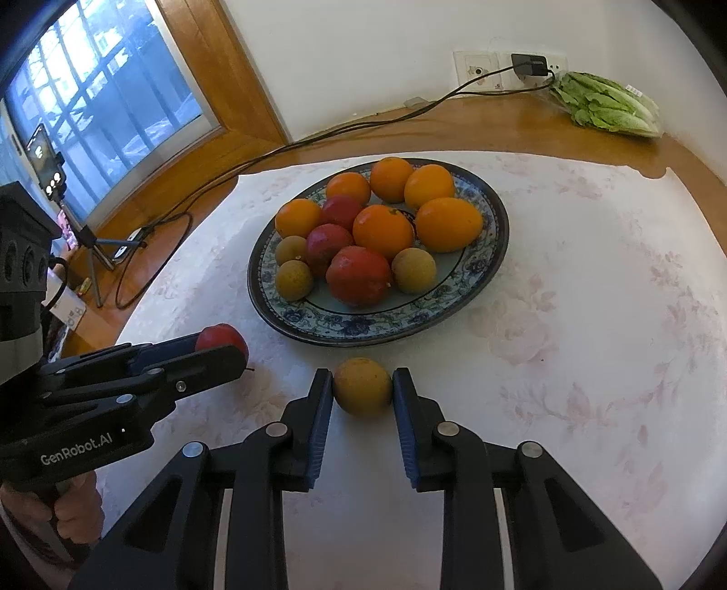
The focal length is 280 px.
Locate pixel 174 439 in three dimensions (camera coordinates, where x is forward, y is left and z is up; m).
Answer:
(0.144, 0.129, -0.092)

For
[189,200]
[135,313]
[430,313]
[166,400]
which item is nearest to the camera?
[166,400]

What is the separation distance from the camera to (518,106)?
31.6 cm

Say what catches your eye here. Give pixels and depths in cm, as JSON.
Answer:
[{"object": "plate", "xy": [500, 236], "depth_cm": 14.1}]

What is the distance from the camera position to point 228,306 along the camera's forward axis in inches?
7.84

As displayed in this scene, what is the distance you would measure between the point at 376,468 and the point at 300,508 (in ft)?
0.14

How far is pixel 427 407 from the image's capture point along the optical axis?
0.09 metres

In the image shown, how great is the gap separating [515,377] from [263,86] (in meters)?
0.53

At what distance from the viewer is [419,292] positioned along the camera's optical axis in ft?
0.47

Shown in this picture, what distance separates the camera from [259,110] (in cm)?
37.3

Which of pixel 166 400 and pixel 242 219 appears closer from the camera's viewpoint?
pixel 166 400

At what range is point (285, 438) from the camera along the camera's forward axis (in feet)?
0.24

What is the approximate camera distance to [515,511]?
0.174 ft

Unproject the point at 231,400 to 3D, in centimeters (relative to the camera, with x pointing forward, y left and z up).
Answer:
(15.1, 8.0, -5.8)

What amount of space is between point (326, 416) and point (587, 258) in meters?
0.17

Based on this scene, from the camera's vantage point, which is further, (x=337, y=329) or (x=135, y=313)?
(x=135, y=313)

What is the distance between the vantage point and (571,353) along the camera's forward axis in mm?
109

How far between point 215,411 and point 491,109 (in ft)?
1.65
